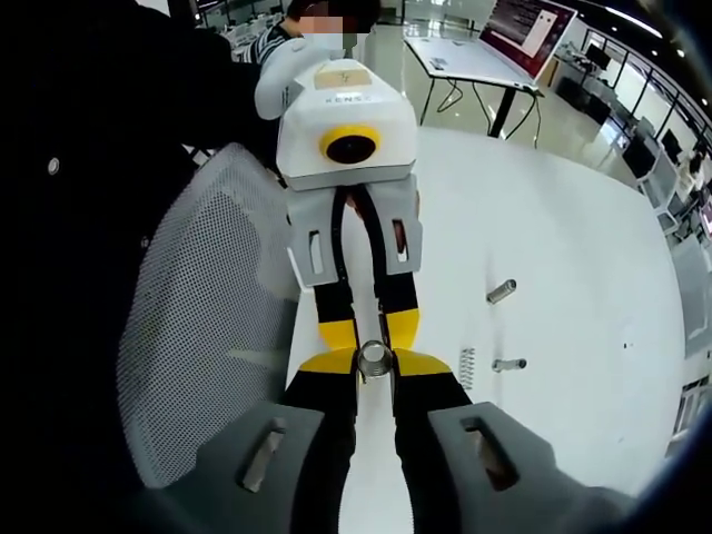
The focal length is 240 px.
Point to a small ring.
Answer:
[376, 357]

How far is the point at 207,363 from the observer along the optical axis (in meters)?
0.186

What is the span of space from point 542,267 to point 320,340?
1.148 ft

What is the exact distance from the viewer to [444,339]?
0.260 m

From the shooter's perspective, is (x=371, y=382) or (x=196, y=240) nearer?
(x=196, y=240)

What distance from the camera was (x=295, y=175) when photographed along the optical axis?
11.2 cm

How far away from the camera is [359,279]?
0.991 feet

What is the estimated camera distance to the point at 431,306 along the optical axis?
0.282 metres

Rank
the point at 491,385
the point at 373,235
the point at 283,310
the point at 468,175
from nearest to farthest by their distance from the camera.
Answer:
the point at 373,235
the point at 491,385
the point at 283,310
the point at 468,175

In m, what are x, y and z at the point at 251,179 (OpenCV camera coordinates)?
(-0.132, -0.092, 0.244)

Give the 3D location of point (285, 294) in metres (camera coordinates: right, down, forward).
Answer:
(-0.106, 0.048, 0.302)

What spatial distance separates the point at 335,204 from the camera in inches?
5.51

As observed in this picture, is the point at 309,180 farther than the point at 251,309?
No

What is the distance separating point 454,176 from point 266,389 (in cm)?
45.4

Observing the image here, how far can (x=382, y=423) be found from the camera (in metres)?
0.213

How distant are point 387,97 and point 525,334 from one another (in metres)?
0.320

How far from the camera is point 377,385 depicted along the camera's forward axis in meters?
0.236

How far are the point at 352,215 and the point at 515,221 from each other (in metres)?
0.278
